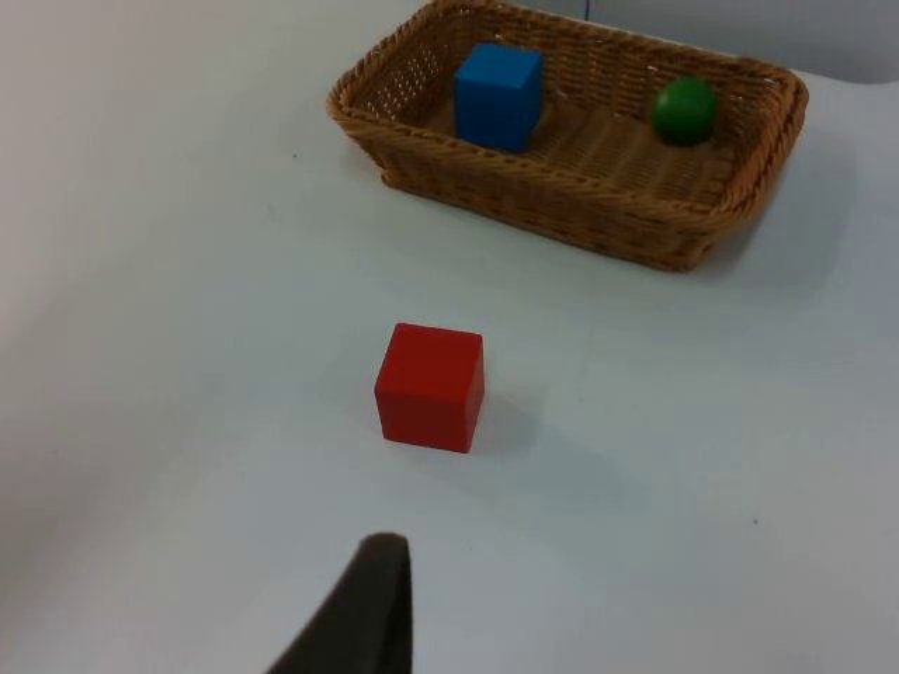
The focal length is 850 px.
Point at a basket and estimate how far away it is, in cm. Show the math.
Location: (562, 211)
Edges: (345, 74), (776, 181)
Apparent span = sqrt((776 - 345)^2 + (181 - 74)^2) = 444 px
Physical span: about 29.9 cm
Depth = focal length * physical span / apparent span = 850 * 29.9 / 444 = 57.2 cm
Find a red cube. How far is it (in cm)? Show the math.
Location: (431, 386)
Edges: (420, 446), (439, 329)
Apparent span = sqrt((439 - 420)^2 + (446 - 329)^2) = 119 px
Physical span: about 6.6 cm
Depth = focal length * physical span / apparent span = 850 * 6.6 / 119 = 47.1 cm
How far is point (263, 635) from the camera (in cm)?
41.1
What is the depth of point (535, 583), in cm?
42.1
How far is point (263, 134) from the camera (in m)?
0.680
